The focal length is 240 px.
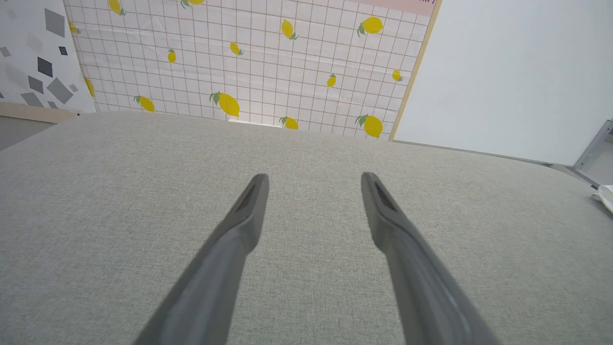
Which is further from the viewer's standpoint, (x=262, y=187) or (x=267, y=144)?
(x=267, y=144)

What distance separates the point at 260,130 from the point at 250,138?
0.044 meters

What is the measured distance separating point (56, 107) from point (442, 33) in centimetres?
168.0

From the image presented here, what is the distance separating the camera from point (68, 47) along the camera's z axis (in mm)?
845

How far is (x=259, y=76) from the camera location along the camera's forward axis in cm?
89.8

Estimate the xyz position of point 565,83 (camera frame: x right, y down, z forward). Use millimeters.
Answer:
(1196, -375, 1014)

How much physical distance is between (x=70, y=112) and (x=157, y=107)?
42.3 cm

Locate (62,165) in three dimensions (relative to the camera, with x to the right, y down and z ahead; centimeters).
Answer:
(-31.1, 0.0, 29.0)

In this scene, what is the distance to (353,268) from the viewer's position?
216 mm

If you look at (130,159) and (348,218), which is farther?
(130,159)

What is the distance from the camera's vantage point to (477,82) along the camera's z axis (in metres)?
1.031

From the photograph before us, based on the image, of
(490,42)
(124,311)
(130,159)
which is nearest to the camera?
(124,311)

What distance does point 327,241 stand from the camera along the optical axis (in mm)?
237

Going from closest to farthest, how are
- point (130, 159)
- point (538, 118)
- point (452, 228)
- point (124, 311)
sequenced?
point (124, 311)
point (452, 228)
point (130, 159)
point (538, 118)

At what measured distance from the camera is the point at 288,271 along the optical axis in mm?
205

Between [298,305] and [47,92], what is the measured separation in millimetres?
1406

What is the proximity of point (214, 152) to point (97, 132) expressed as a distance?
20.7cm

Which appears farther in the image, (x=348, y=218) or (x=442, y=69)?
(x=442, y=69)

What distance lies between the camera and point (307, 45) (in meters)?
0.834

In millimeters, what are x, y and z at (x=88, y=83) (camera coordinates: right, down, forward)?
(-884, -332, 928)

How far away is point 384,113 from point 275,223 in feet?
2.742

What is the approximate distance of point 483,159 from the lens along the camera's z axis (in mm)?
481

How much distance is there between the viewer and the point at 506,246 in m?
0.262
